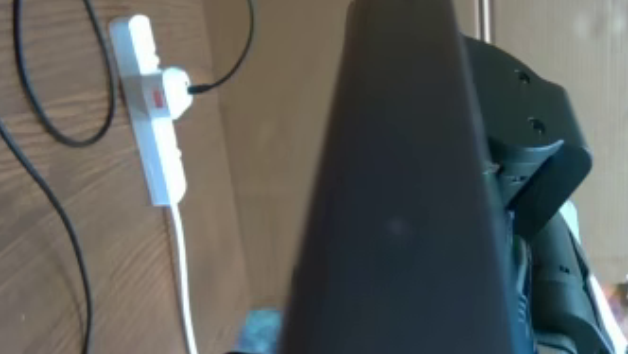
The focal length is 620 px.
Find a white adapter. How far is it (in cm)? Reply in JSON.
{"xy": [156, 95], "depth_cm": 63.4}
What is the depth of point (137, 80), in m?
0.64
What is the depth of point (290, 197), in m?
1.05
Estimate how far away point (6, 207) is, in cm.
43.3
